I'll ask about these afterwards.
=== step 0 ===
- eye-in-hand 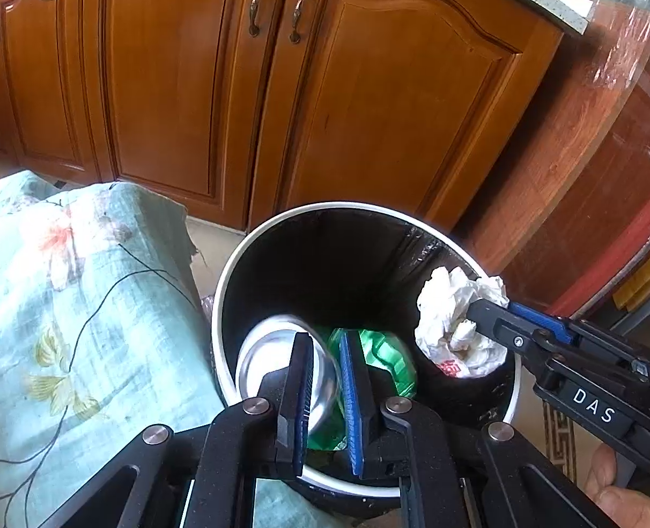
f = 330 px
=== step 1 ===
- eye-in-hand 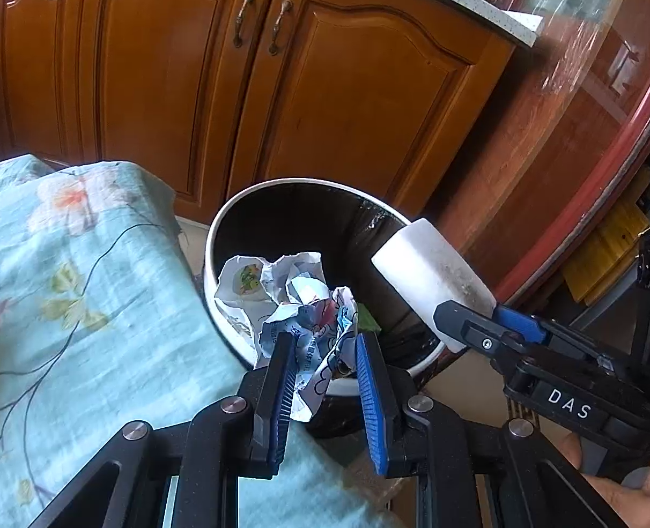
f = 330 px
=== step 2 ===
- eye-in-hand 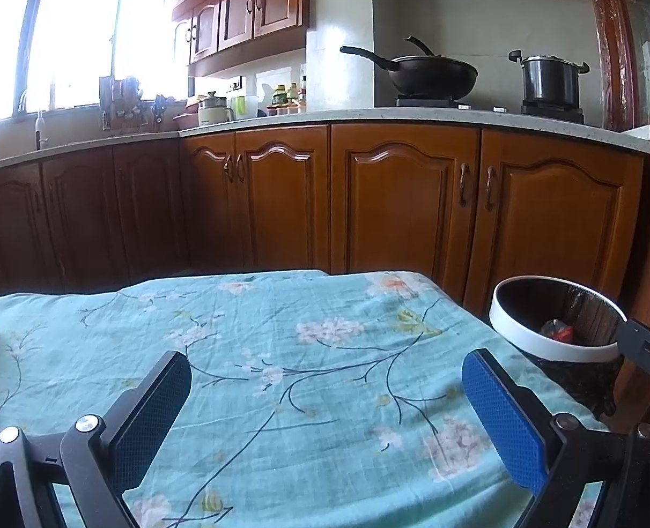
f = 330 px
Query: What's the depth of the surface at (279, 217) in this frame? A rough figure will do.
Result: 1.10 m
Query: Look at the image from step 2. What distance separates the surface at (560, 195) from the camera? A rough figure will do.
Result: 0.65 m
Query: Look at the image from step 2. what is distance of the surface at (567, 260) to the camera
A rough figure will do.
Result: 0.68 m
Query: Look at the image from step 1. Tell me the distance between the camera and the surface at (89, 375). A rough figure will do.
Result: 0.15 m
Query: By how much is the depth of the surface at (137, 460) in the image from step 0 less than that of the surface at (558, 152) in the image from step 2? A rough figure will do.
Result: 0.57 m
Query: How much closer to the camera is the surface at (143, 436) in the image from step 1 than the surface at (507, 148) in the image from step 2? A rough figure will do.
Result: 0.62 m
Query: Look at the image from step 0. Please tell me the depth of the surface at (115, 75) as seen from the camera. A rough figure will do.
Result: 0.48 m
